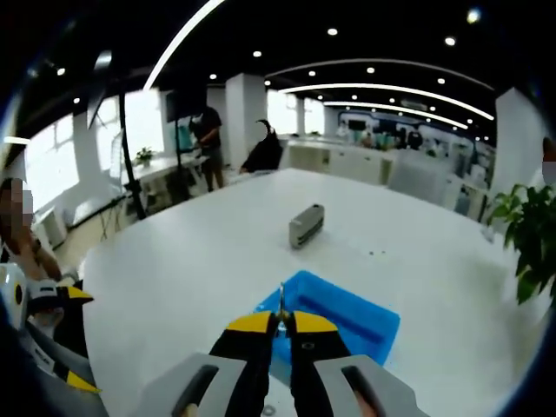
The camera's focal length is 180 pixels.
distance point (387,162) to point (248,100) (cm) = 285.9
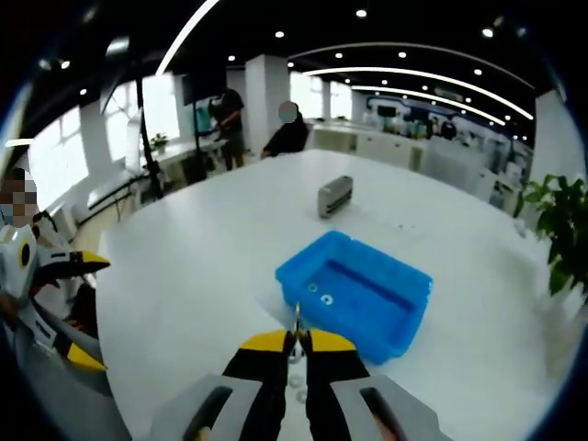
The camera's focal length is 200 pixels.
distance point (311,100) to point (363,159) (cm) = 490.4
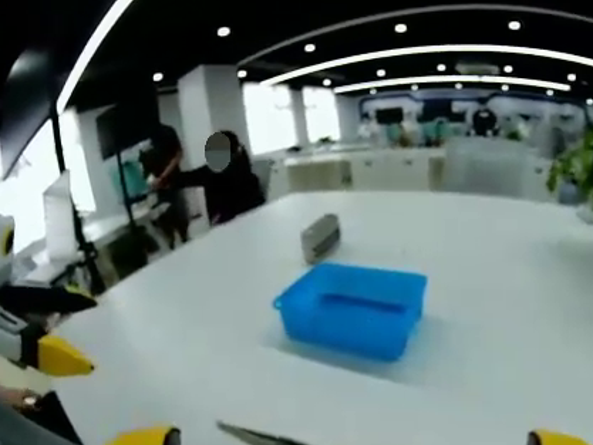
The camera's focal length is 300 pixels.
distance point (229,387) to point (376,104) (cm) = 605.4
